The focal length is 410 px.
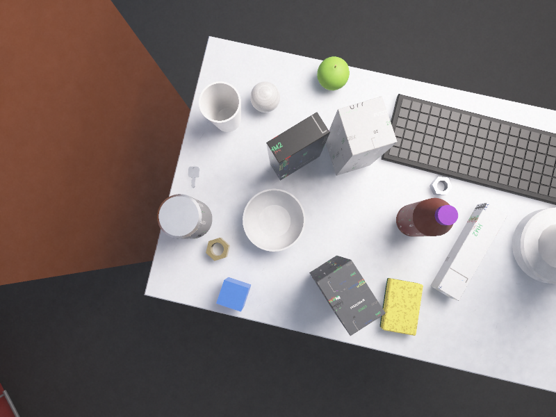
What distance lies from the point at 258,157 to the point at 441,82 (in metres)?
0.98

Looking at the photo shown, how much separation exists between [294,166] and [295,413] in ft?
3.33

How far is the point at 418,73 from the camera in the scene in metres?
1.46

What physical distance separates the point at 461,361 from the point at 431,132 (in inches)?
16.86

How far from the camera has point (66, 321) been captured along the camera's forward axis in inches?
55.77

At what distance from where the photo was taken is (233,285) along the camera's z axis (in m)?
0.72

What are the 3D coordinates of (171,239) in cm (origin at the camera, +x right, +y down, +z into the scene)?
(-20.3, 5.9, 78.1)

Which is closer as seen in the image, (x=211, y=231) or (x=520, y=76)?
(x=211, y=231)

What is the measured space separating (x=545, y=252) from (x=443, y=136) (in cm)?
27.0

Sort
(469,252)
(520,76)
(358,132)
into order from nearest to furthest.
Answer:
1. (358,132)
2. (469,252)
3. (520,76)

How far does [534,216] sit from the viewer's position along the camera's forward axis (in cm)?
74.2

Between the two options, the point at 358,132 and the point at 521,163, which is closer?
the point at 358,132

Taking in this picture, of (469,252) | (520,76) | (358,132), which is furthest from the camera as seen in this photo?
(520,76)

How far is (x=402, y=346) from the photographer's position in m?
0.76

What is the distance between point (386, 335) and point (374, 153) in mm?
348

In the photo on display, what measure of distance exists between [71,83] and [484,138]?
758mm

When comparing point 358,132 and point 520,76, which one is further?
point 520,76

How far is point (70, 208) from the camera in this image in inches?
31.68

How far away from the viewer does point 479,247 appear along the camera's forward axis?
73.3 cm

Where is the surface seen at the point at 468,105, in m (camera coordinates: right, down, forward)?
(0.369, -0.200, 0.792)

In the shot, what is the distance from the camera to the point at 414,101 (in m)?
0.78

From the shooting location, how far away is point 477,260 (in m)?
0.73

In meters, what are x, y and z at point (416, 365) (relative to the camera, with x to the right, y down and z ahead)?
(0.470, 0.531, 1.388)
